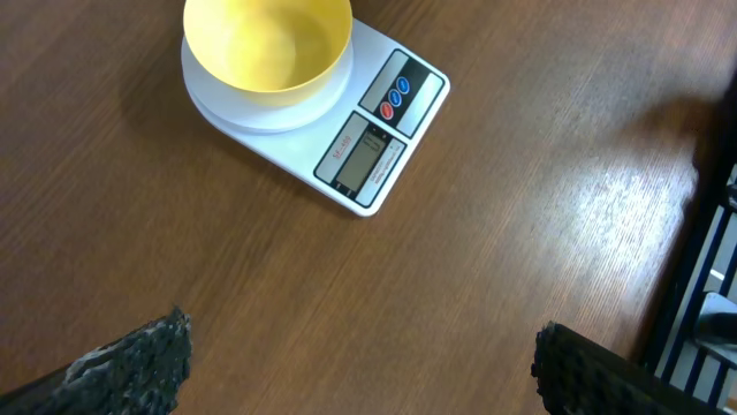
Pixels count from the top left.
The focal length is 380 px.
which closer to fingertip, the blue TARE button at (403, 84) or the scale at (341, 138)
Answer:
the scale
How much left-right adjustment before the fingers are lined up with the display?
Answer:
right: 0.001 m
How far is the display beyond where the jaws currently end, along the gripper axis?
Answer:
0.241 m
